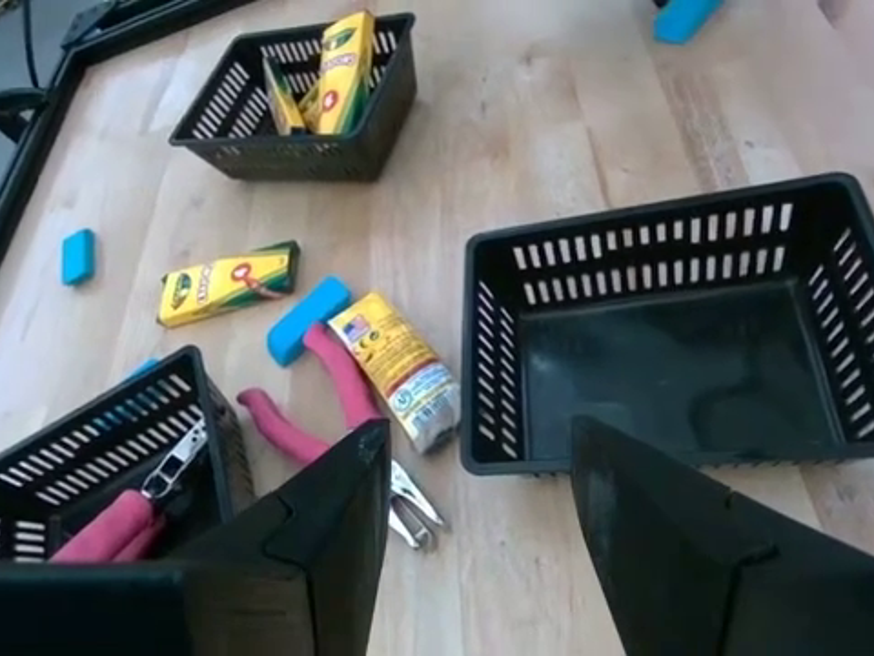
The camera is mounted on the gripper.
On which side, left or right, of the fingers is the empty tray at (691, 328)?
right
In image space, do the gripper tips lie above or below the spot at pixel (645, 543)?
above
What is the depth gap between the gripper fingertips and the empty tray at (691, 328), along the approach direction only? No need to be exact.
0.16 meters
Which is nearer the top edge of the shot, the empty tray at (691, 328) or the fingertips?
the empty tray at (691, 328)
